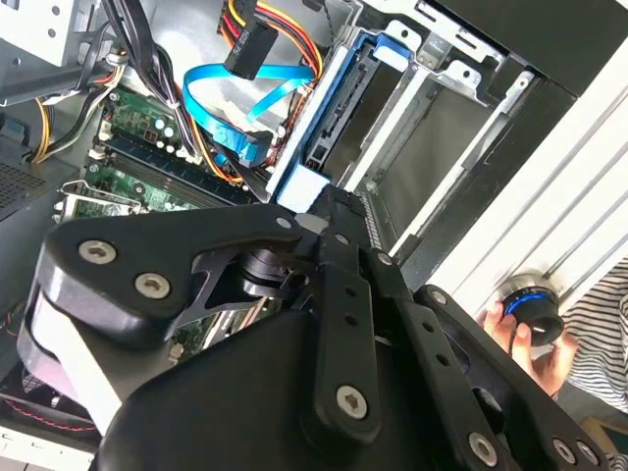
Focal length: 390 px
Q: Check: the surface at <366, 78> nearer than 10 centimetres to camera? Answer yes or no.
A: No.
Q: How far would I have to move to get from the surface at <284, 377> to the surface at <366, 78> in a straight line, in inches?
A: 6.4 inches.
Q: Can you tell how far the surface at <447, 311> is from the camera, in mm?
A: 112 millimetres.
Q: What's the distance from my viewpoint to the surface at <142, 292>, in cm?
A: 6.8 centimetres.
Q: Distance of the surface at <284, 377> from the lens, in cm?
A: 7.0 centimetres.
